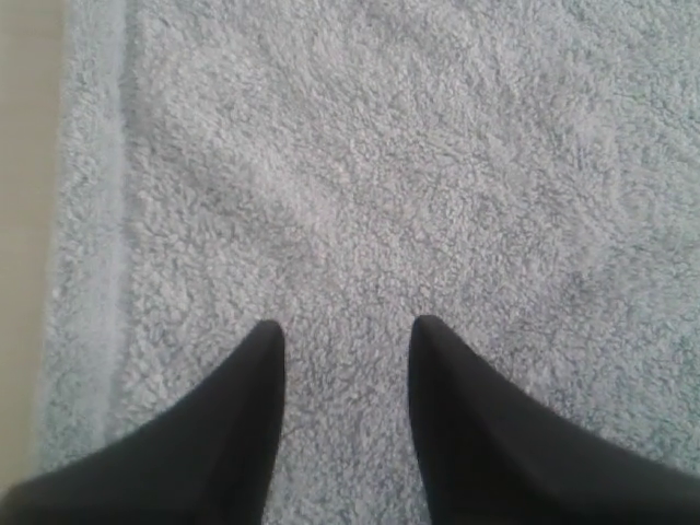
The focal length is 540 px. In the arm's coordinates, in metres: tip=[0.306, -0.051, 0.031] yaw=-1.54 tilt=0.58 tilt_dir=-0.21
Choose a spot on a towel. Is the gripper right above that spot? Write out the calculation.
Towel: at (383, 164)
Where the gripper would land: (330, 373)
Error right in the picture ≈ 0.018 m
Error up in the picture ≈ 0.068 m
Picture right, in the arm's axes = (cos(yaw), sin(yaw)) = (cos(-1.54), sin(-1.54)) = (0.031, -1.000)
Picture up, in the arm's axes = (-sin(yaw), cos(yaw)) = (1.000, 0.031)
Move = error right × picture right + error up × picture up = 0.018 × (0.031, -1.000) + 0.068 × (1.000, 0.031) = (0.069, -0.016) m
Goal = tip + move = (0.306, -0.051) + (0.069, -0.016) = (0.375, -0.067) m
Distance to move = √(0.069² + (-0.016)²) = 0.071 m
Lined up (within 0.02 m)? 0.071 ≥ 0.02, so no
